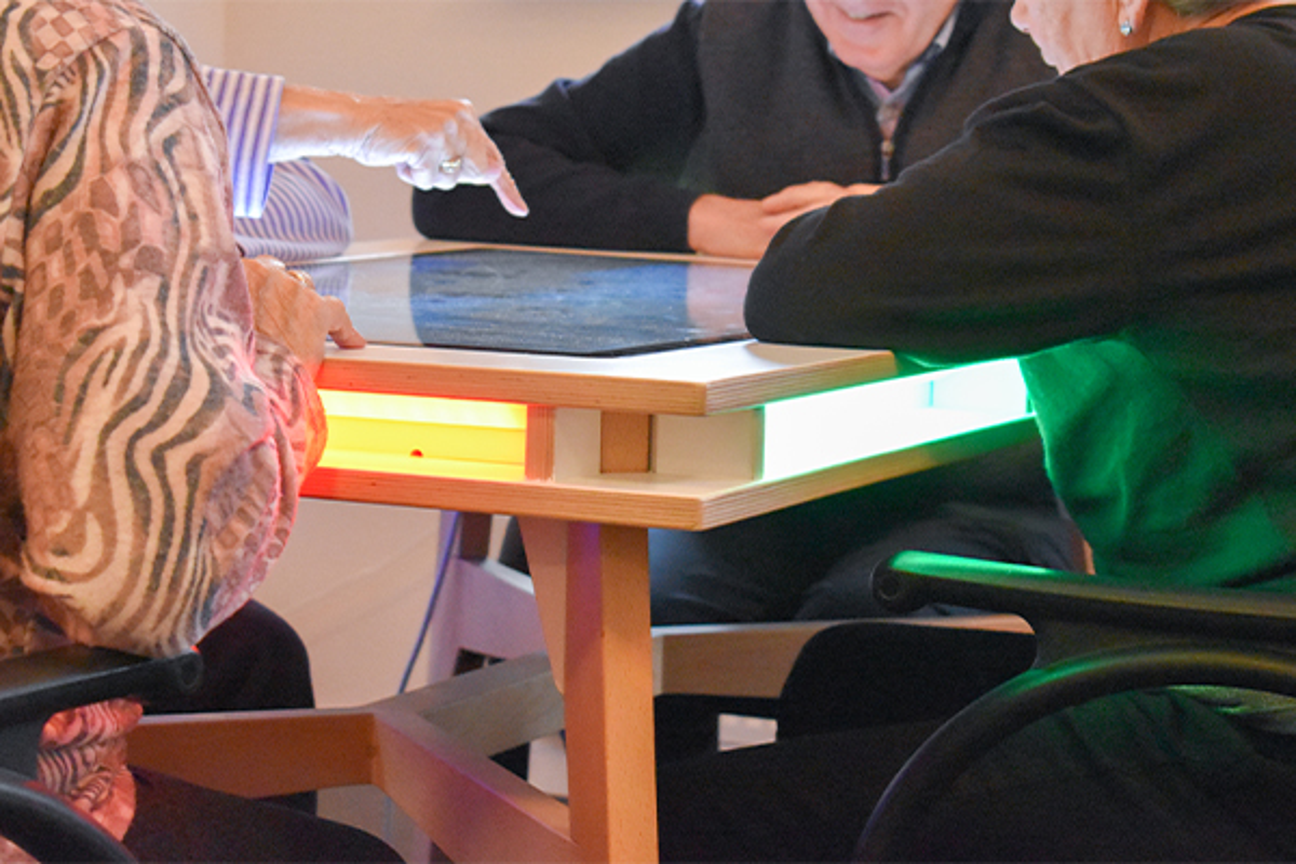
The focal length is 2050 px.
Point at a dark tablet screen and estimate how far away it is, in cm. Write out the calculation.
Pixel: (538, 301)
Endpoints: (318, 284), (741, 305)
Size in pixels = √((741 − 318)² + (305 − 284)²) = 424 px
Real size ≈ 34.3 cm
Depth = focal length × real size ÷ size in pixels = 2050 × 34.3 ÷ 424 = 165.8 cm
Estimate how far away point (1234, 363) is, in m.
1.391
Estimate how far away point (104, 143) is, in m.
1.209
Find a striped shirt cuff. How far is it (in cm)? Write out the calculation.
Pixel: (247, 132)
Endpoints: (243, 72), (255, 217)
Size in pixels = √((255 − 243)² + (217 − 72)²) = 145 px
Real size ≈ 12.4 cm
Depth = focal length × real size ÷ size in pixels = 2050 × 12.4 ÷ 145 = 175.3 cm
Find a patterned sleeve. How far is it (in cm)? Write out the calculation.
Pixel: (143, 363)
Endpoints: (122, 31), (165, 653)
Size in pixels = √((165 − 122)² + (653 − 31)²) = 623 px
Real size ≈ 36.7 cm
Depth = focal length × real size ÷ size in pixels = 2050 × 36.7 ÷ 623 = 120.8 cm
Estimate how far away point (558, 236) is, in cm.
227.2
